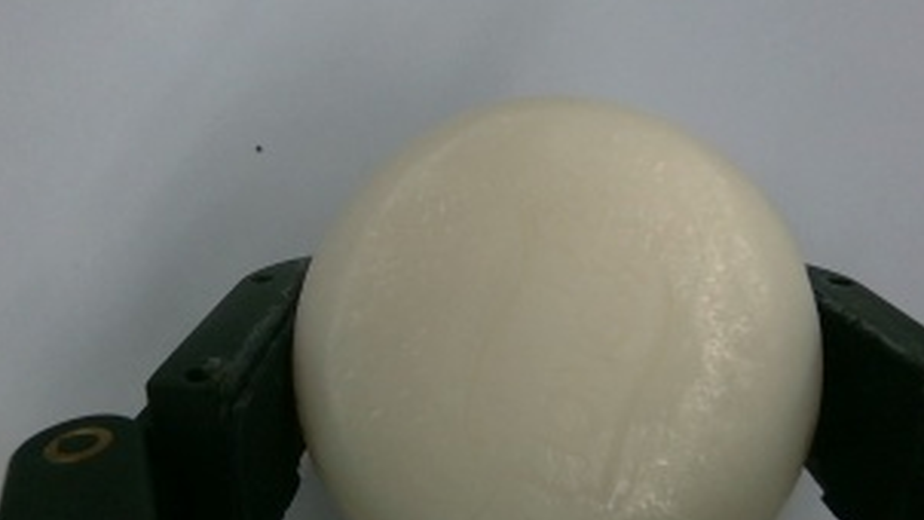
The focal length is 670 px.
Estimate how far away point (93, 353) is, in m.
0.120
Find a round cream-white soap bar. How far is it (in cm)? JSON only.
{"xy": [558, 341], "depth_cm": 7.3}
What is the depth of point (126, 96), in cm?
13.3
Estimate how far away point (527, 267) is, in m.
0.075
